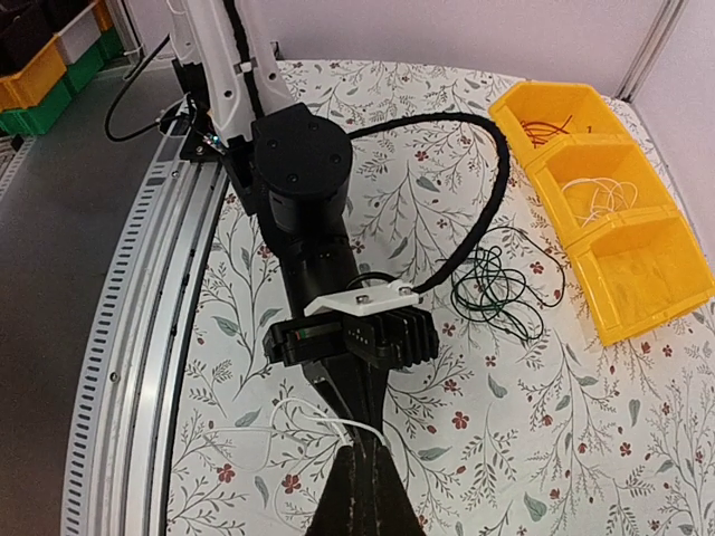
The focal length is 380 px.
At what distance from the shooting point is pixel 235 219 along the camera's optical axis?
0.437 meters

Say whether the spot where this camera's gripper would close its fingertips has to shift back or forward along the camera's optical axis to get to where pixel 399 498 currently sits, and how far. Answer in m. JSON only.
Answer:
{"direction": "back", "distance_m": 0.027}

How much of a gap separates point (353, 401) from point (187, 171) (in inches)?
15.46

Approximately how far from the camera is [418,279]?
0.403 metres

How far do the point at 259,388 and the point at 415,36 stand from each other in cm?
63.0

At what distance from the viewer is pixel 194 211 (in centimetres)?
44.2

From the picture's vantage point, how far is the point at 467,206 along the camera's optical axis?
451 mm

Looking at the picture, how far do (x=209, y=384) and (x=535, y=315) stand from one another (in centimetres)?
34.9

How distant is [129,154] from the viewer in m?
0.491

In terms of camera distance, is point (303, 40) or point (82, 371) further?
point (303, 40)

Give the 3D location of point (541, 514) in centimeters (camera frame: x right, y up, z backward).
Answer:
(17.7, -24.1, -28.6)

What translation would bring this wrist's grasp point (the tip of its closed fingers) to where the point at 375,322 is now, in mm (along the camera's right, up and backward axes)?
(7, 26, -83)

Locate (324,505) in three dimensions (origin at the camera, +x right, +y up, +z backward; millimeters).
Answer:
(-7, -48, -65)

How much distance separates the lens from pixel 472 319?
374 mm

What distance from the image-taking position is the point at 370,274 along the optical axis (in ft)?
1.241

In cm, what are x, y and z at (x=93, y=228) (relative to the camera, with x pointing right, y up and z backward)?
(-36.0, 5.1, -43.0)

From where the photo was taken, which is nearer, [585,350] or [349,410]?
[349,410]

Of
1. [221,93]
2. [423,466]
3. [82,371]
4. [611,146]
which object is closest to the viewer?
[221,93]

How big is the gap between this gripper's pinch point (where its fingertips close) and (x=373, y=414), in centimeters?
15.8

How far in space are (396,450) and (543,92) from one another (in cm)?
50.6

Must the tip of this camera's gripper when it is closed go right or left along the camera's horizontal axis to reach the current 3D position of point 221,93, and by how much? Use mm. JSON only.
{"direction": "left", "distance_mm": 96}

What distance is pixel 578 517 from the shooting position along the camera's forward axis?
281mm

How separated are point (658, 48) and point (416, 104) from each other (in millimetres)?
526

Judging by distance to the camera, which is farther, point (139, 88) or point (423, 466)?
point (139, 88)

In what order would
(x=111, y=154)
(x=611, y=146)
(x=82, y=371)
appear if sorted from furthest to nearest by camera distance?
(x=111, y=154)
(x=611, y=146)
(x=82, y=371)

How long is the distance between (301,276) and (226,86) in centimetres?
14.3

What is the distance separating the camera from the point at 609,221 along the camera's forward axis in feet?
1.156
